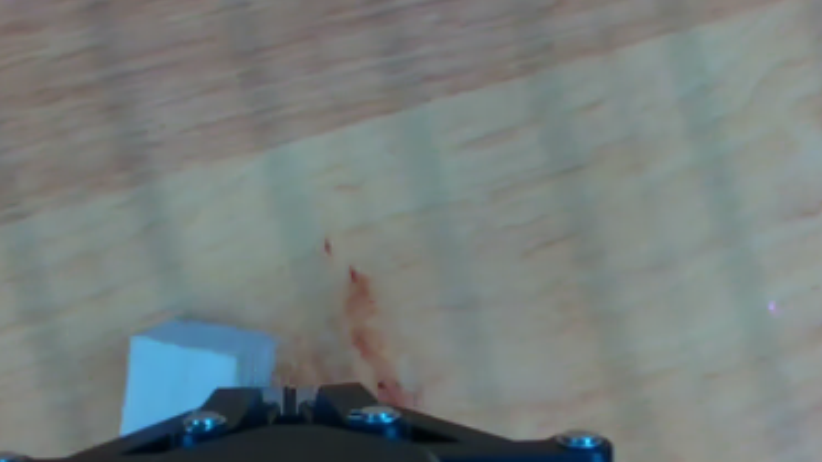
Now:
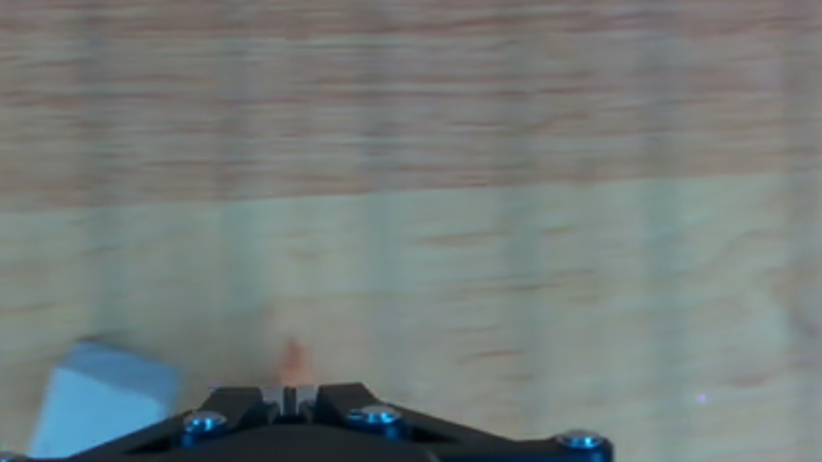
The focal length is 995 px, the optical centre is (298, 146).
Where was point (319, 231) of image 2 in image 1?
[359, 158]
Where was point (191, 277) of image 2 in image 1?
[246, 231]
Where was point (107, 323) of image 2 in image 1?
[175, 294]
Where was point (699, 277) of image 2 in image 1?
[741, 119]
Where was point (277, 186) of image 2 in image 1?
[309, 124]
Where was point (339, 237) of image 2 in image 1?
[380, 160]
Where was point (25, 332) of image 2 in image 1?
[98, 321]
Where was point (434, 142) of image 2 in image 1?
[451, 47]
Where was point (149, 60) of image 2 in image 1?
[158, 31]
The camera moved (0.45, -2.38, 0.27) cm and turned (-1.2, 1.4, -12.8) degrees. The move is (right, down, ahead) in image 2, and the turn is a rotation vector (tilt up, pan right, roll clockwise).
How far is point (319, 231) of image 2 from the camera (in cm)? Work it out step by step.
Match in image 1: (359, 158)
Lens distortion: small
Corrected for the turn = (359, 158) rotated by (1.2, -1.4, 12.8) degrees = (333, 148)
Parallax in y = 148 - 231 = -83 px
Pixels from centre = 148 - 146 = 2 px
Depth = (focal length * move down - pixels from centre * move ahead) / parallax = (995 * (-2.38) - 2 * 0.27) / (-83) = (-2368.1 - 0.54) / (-83) = -2368.64 / (-83) = 28.5 cm
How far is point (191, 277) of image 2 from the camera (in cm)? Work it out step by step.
Match in image 1: (246, 231)
Lens distortion: small
Corrected for the turn = (246, 231) rotated by (1.2, -1.4, 12.8) degrees = (207, 194)
Parallax in y = 194 - 277 = -83 px
Pixels from centre = 194 - 146 = 48 px
Depth = (focal length * move down - pixels from centre * move ahead) / parallax = (995 * (-2.38) - 48 * 0.27) / (-83) = (-2368.1 - 12.96) / (-83) = -2381.06 / (-83) = 28.7 cm
